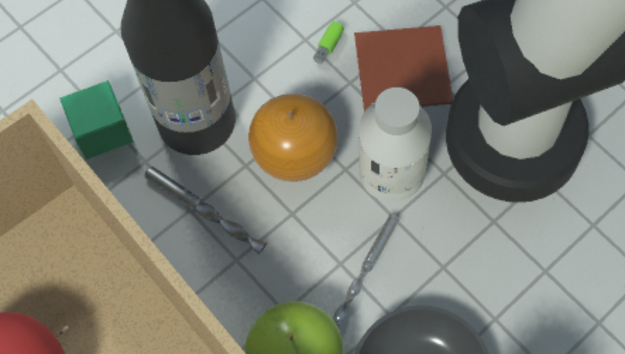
Depth reading at the surface at 412,349?

0.729 meters

Tell me whether the bottle at 172,44 is closer to the camera than the surface at 319,76.

Yes

Kindly provide the distance between the bottle at 172,44 and the surface at 374,148.

0.153 meters

Depth check: which is nearer the camera, the surface at 154,318 or the surface at 565,89?

The surface at 565,89

depth of the surface at 374,148

0.712 meters

How far does the surface at 366,342 lie from the point of view of this shot?

0.715 meters

